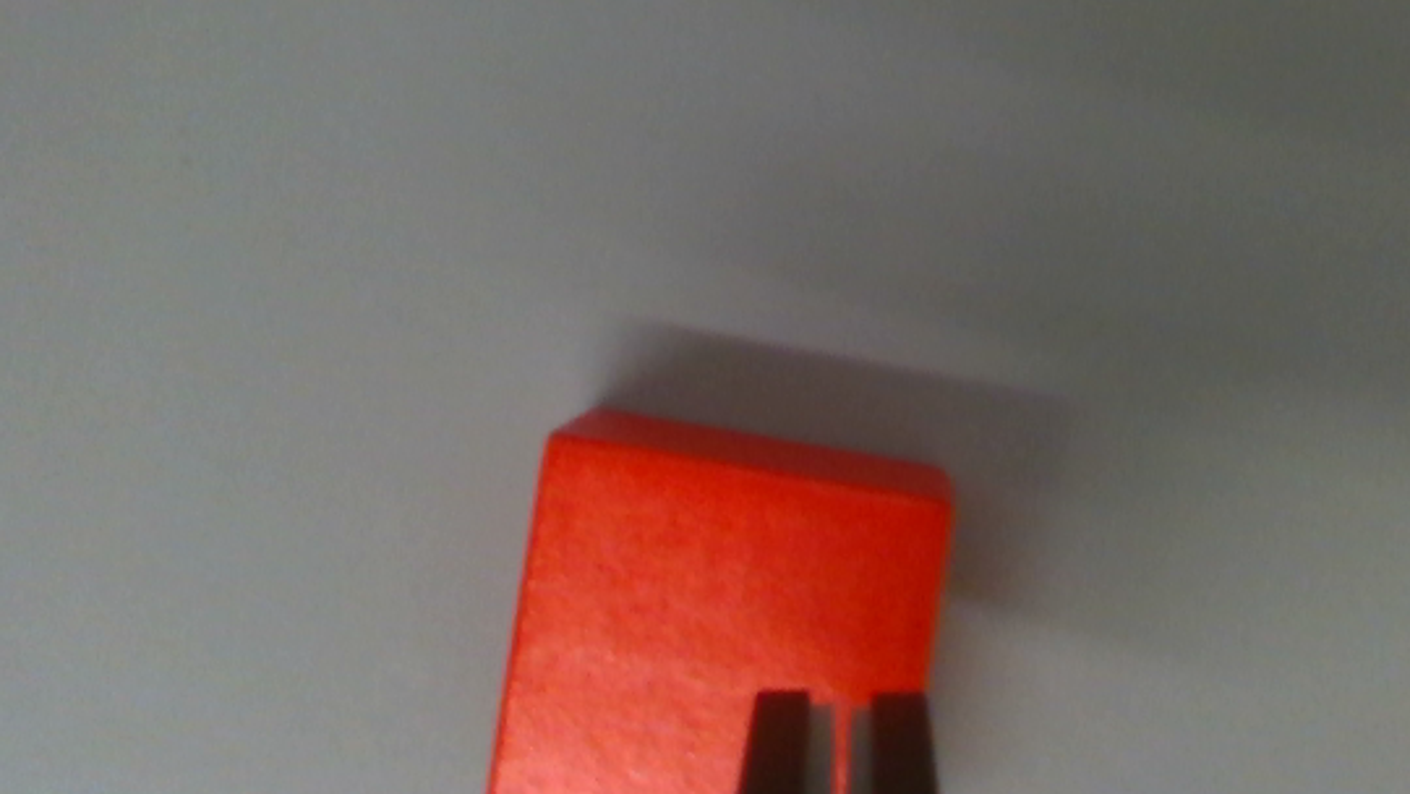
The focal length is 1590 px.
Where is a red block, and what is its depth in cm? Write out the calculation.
Location: (711, 568)
Edge pixels: (521, 608), (928, 673)
Size in the image = sqrt((928 - 521)^2 + (673 - 608)^2) = 412 px
Real size: about 4.3 cm
Distance = focal length * real size / size in the image = 1590 * 4.3 / 412 = 16.6 cm
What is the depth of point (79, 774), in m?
0.20
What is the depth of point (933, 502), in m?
0.17
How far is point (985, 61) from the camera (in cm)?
18.8
